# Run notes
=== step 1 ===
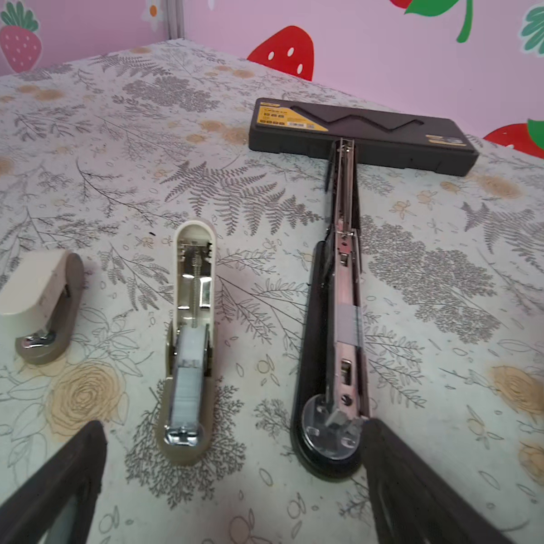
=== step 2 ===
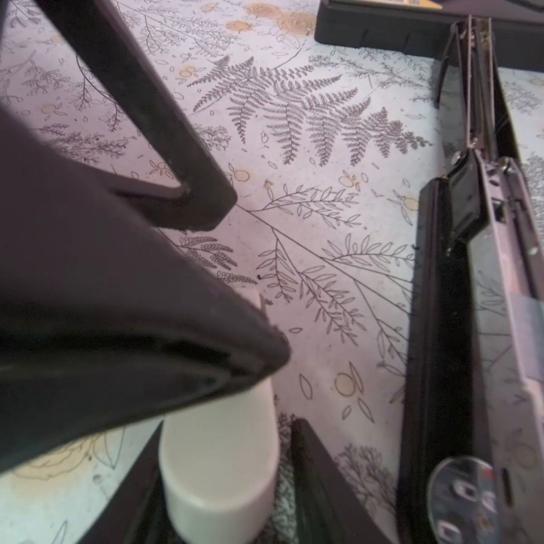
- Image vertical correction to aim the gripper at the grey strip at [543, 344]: Up
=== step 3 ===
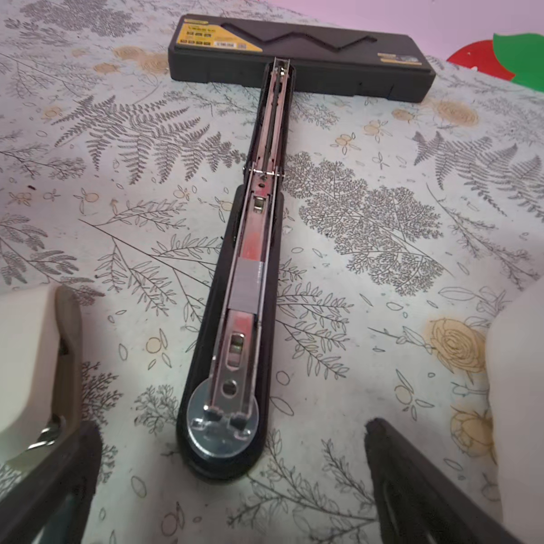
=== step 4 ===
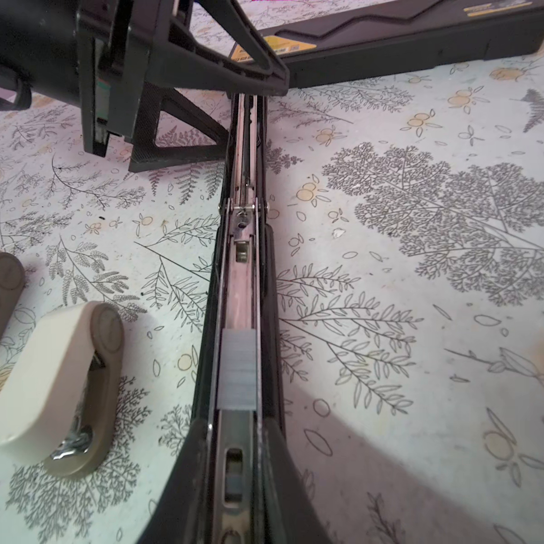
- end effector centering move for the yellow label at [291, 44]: Right by 6 centimetres, up by 13 centimetres
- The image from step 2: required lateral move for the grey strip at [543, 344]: Right
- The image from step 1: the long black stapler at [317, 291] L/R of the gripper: Right
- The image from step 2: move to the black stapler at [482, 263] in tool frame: Right by 9 centimetres, up by 4 centimetres, forward by 3 centimetres
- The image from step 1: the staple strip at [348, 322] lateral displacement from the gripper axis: Right by 6 centimetres
